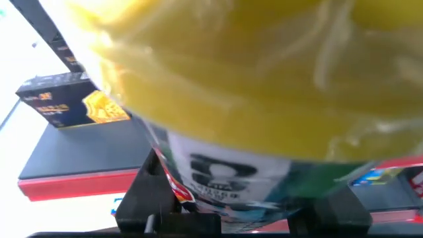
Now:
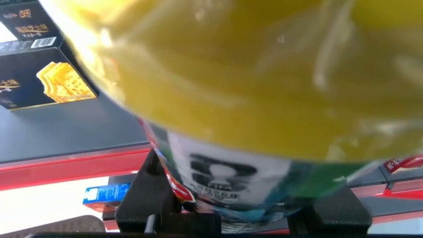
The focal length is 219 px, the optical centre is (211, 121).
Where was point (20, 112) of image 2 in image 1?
[66, 130]
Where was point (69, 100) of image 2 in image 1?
[106, 121]
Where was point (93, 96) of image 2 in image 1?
[127, 118]
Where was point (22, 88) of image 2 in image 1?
[69, 111]
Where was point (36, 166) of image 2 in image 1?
[79, 180]
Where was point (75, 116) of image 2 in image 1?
[112, 135]
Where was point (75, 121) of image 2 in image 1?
[111, 141]
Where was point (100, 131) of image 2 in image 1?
[133, 150]
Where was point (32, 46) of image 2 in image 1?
[82, 77]
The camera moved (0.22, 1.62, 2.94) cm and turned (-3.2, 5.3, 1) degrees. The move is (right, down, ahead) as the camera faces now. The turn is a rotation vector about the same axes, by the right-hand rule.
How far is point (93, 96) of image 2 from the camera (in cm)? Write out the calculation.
In image 1: (127, 118)
Lens distortion: small
With the camera's turn undone = (127, 118) rotated by (3.2, -5.3, -1) degrees = (102, 107)
Parallax in y = 107 - 96 = 11 px
Pixels from centre = 107 - 121 = -14 px
Depth = (focal length * move down - pixels from centre * move ahead) / parallax = (219 * 1.62 - (-14) * 2.94) / 11 = (354.78 - (-41.16)) / 11 = 395.94 / 11 = 36.0 cm
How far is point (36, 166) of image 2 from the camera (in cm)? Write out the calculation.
In image 1: (79, 180)
Lens distortion: small
With the camera's turn undone = (79, 180) rotated by (3.2, -5.3, -1) degrees = (53, 173)
Parallax in x = 53 - 36 = 17 px
Pixels from centre = 53 - 211 = -158 px
Depth = (focal length * move right - pixels from centre * move ahead) / parallax = (219 * 0.22 - (-158) * 2.94) / 17 = (48.18 - (-464.52)) / 17 = 512.7 / 17 = 30.2 cm
